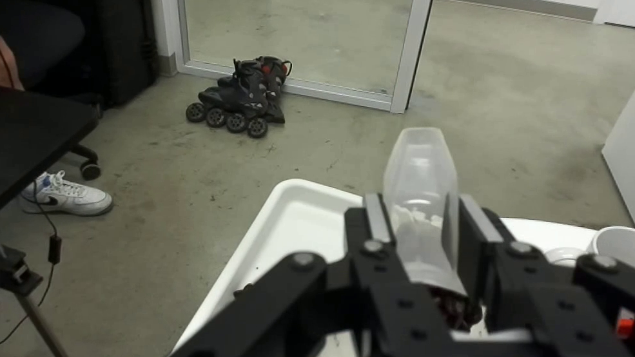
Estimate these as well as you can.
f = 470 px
Q1. When you look at this photo, can you tell me which of the two, the surface at [211, 44] or the jug seen at [421, 182], is positioned farther away from the camera that took it?
A. the surface at [211, 44]
B. the jug seen at [421, 182]
A1. A

Q2. From where this photo was taken, how far away is the surface at [195, 55]?
A. 4.23 meters
B. 2.54 meters
A2. B

Q3. Depth of the surface at [368, 231] from the viewer?
A. 0.54 meters
B. 0.22 meters
C. 0.35 meters
D. 0.14 meters
A3. D

